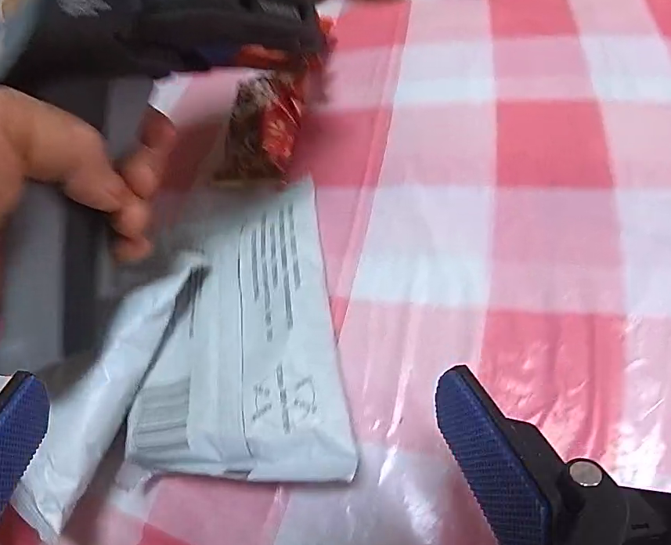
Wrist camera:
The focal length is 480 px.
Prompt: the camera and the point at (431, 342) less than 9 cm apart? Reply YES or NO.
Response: NO

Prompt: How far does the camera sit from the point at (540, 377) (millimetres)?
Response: 157

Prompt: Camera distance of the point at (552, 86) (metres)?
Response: 0.220

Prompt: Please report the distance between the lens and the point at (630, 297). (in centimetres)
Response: 15.9

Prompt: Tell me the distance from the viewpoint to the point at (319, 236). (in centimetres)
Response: 21.3

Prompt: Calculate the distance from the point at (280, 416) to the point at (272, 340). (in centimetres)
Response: 3.1

